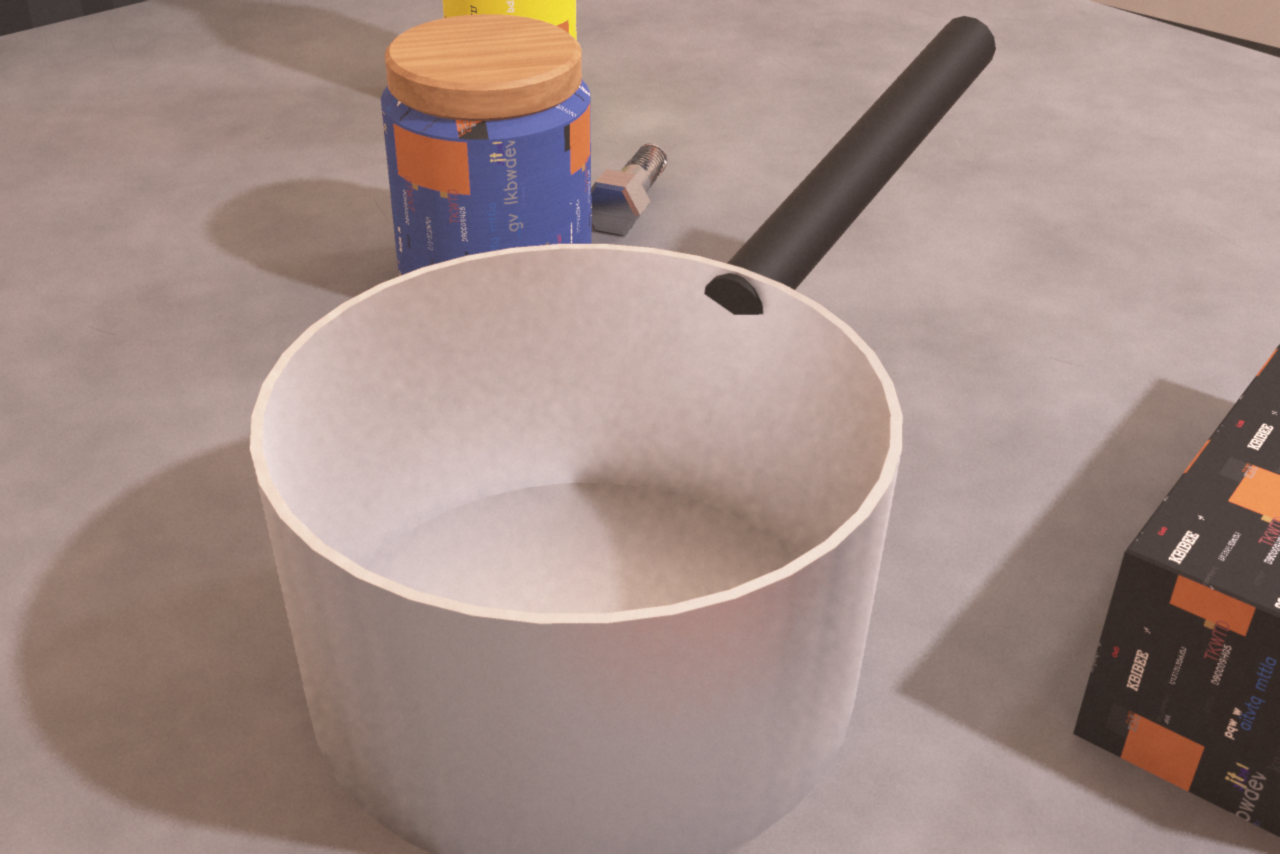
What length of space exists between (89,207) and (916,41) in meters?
0.48

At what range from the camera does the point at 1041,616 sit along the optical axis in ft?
1.46

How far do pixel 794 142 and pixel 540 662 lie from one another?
1.550 ft

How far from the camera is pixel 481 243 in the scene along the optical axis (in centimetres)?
55.3

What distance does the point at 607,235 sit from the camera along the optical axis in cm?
64.4

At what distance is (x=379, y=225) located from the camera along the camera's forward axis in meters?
0.65

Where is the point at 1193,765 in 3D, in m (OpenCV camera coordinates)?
(0.150, 0.092, 0.383)

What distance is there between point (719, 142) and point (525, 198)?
20.9cm

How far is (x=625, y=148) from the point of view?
0.72m

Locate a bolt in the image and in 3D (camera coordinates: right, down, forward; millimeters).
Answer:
(626, 191), at (-6, -105, 630)

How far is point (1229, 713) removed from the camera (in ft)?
1.21

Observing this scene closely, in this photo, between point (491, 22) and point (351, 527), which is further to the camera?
point (491, 22)

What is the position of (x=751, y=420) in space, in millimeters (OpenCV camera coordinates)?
(36, -2, 452)

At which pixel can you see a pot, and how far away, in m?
(595,501), 0.482 m

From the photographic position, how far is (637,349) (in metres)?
0.46

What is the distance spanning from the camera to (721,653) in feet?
1.05

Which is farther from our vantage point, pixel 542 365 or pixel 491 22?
pixel 491 22

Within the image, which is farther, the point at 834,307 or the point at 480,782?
the point at 834,307

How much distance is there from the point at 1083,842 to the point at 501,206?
311 mm
